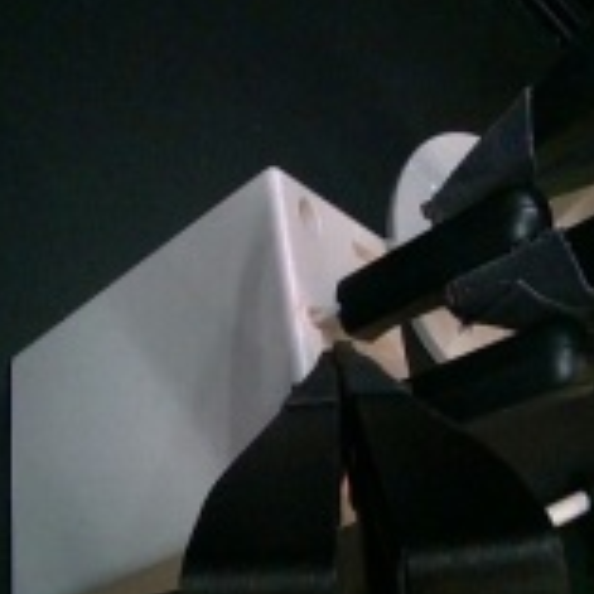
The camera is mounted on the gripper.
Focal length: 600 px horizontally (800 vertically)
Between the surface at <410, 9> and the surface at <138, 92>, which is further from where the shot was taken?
surface at <410, 9>

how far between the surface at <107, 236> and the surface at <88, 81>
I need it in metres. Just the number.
0.058

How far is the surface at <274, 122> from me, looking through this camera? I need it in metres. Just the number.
0.307

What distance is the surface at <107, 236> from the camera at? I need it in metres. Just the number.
0.258

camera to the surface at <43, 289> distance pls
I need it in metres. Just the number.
0.242

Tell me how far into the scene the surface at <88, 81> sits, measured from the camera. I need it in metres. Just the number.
0.274

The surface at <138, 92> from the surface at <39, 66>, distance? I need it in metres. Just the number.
0.043

